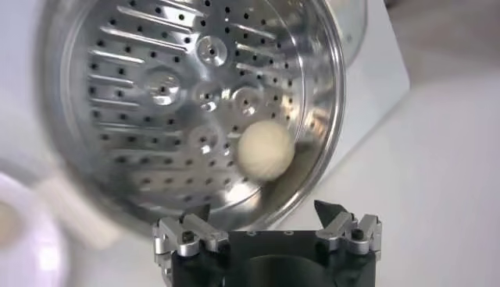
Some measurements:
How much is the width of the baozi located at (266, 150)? 3 in
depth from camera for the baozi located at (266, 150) 12 in
